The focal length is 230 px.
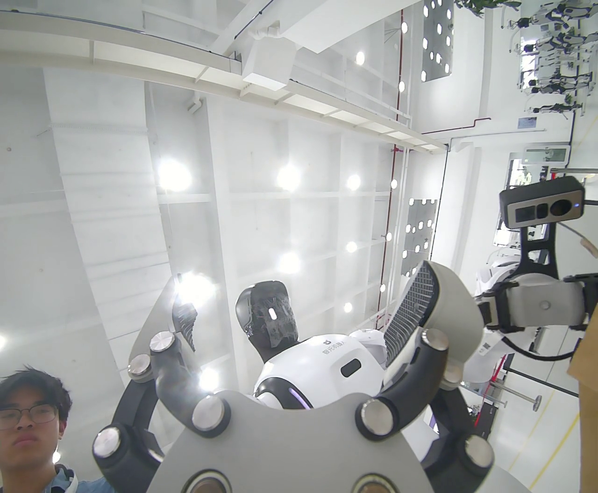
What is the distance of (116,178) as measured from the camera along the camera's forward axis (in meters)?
2.45

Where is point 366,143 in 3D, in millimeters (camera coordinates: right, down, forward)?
(1734, -2456, 5141)

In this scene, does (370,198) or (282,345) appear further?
(370,198)

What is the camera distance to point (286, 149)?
398.3 centimetres

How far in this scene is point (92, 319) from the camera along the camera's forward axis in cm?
263.7

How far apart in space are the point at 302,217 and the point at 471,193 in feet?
13.22

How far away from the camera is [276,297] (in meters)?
0.82

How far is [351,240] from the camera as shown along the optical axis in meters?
5.34

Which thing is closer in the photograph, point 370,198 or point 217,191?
point 217,191

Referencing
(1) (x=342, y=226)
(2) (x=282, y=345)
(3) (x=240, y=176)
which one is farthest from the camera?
(1) (x=342, y=226)

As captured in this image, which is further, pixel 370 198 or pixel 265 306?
pixel 370 198

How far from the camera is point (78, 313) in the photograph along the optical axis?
2.56 m

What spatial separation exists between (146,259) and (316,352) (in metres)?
2.92

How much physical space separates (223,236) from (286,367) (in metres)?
3.13

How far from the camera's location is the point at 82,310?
2.58 metres

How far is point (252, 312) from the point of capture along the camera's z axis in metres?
0.78

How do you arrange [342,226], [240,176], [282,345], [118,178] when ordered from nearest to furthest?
1. [282,345]
2. [118,178]
3. [240,176]
4. [342,226]

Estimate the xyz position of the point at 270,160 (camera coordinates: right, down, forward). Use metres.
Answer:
(-0.382, -1.503, 3.835)

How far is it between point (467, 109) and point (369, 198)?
2.77m

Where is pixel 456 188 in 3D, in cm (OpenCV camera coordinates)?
(385.2, -143.4, 511.1)

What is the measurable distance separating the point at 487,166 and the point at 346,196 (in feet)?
10.27

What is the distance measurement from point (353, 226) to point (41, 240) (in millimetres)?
5145

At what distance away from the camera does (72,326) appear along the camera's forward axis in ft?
8.29
